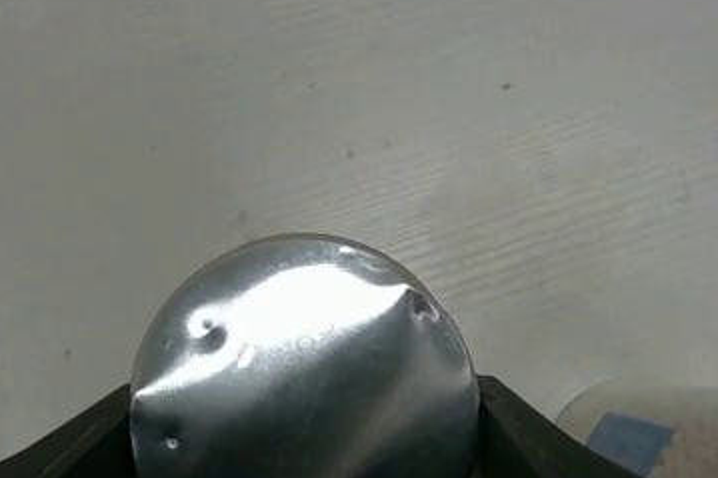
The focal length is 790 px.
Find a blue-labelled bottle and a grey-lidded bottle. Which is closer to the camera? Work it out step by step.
Blue-labelled bottle: pixel (695, 441), depth ≈ 16.9 cm
Grey-lidded bottle: pixel (305, 411), depth ≈ 12.2 cm
Comparison: 12.2 < 16.9
Closer to the camera: grey-lidded bottle
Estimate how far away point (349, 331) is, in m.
0.124
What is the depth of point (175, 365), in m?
0.123
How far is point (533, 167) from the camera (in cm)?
27.8
